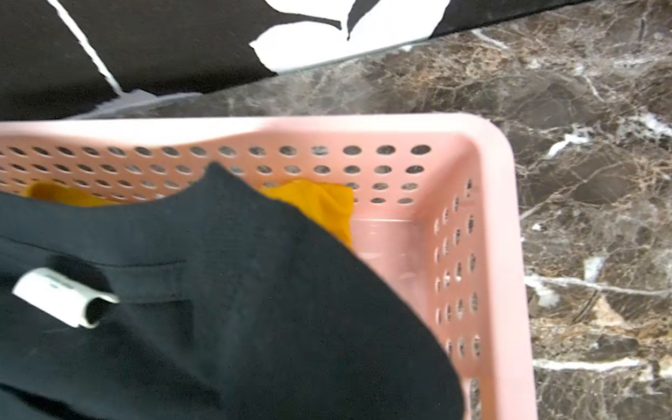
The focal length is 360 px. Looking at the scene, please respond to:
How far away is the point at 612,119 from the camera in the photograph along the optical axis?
243mm

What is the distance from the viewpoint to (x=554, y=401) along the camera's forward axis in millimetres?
189

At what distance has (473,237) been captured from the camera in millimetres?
141

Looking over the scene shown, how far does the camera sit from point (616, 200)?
0.739ft

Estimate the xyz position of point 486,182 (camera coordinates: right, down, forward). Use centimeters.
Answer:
(5.3, -0.8, 14.0)

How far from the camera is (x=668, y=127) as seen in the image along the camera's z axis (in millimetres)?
240

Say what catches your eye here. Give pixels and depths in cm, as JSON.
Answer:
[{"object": "black cloth", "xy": [59, 387], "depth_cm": 12.1}]

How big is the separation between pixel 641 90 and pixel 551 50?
5.5cm

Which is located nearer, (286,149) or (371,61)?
(286,149)

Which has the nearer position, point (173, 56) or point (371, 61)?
point (173, 56)

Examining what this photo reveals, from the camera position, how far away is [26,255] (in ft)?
0.43

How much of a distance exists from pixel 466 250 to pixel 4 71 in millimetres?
301

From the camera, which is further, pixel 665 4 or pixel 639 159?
pixel 665 4

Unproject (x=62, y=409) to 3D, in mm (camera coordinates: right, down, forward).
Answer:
(-108, 73, 124)

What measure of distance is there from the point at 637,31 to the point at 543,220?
137mm

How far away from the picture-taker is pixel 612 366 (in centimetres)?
19.4

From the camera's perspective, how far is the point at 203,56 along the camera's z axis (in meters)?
0.25

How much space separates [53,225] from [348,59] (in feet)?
0.71
